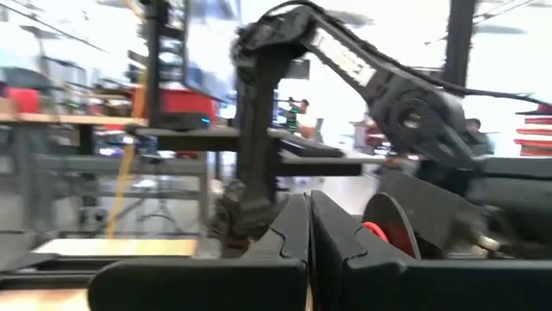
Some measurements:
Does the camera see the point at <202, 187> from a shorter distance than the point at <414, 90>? No.
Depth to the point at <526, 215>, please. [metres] About 0.184 m.
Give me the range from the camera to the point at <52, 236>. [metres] About 2.140 m.
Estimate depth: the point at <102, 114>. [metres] About 2.178 m.
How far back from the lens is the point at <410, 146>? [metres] About 0.233 m.
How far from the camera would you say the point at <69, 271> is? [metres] About 0.456 m.
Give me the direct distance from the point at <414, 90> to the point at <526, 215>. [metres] About 0.118 m.
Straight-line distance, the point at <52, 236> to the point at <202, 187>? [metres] About 1.245 m.
